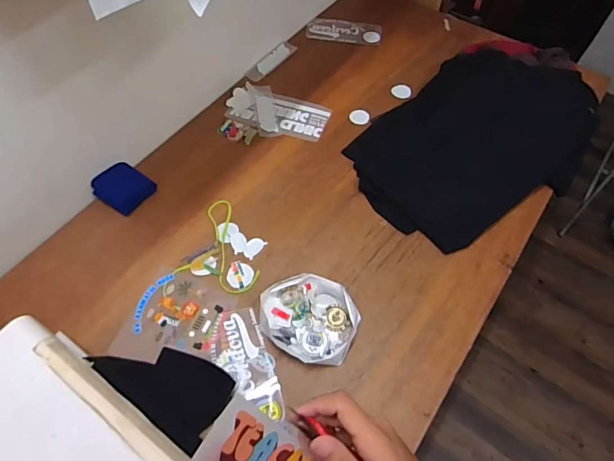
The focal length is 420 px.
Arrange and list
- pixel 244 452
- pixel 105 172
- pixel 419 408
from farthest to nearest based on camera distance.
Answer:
pixel 105 172, pixel 419 408, pixel 244 452

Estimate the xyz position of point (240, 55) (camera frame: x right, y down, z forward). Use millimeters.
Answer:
(-195, -510, 1218)

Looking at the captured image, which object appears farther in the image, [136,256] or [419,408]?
[136,256]

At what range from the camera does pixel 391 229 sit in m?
0.990

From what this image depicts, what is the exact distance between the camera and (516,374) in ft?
5.200

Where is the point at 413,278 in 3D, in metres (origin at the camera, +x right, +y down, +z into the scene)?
(0.234, 0.106, 0.919)

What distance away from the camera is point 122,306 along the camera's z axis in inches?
35.31

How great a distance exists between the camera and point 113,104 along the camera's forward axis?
0.989 meters

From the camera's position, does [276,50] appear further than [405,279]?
Yes

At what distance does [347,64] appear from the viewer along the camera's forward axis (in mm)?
1308

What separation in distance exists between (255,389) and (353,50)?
1.065 m

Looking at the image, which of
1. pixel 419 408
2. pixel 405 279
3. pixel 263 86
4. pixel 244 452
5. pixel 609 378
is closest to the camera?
pixel 244 452

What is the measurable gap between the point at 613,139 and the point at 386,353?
1925mm

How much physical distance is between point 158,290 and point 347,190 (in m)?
0.500

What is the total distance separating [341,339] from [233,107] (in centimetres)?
73.3

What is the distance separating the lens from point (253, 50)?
1.249 m

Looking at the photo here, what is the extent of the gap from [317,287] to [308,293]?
2.4 centimetres

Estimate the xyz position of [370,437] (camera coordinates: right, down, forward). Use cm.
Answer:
(4.8, 15.5, 31.3)

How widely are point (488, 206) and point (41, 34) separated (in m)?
0.994

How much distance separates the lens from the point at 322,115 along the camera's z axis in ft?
3.899

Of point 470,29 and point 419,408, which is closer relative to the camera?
point 419,408

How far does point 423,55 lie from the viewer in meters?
1.308

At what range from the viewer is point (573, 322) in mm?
1657
